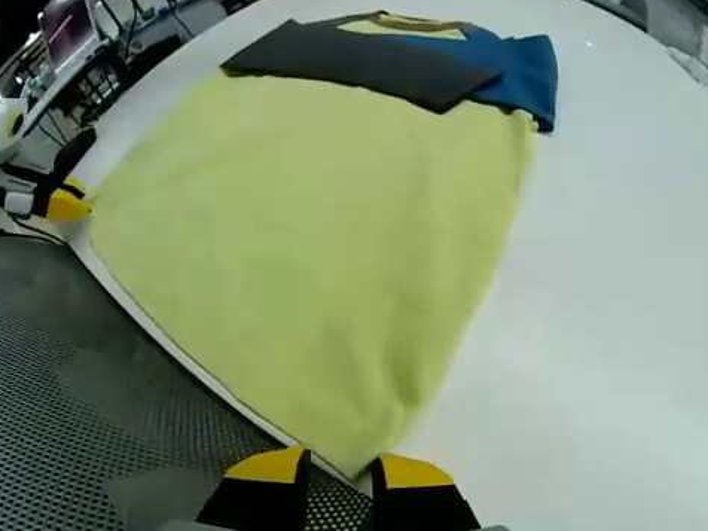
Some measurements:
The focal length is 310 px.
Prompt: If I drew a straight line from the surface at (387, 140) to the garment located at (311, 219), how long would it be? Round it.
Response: Approx. 8 centimetres.

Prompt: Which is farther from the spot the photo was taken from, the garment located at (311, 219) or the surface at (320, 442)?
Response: The garment located at (311, 219).

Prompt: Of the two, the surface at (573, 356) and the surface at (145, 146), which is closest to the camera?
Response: The surface at (573, 356).

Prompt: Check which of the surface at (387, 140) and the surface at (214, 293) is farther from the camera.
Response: The surface at (387, 140).

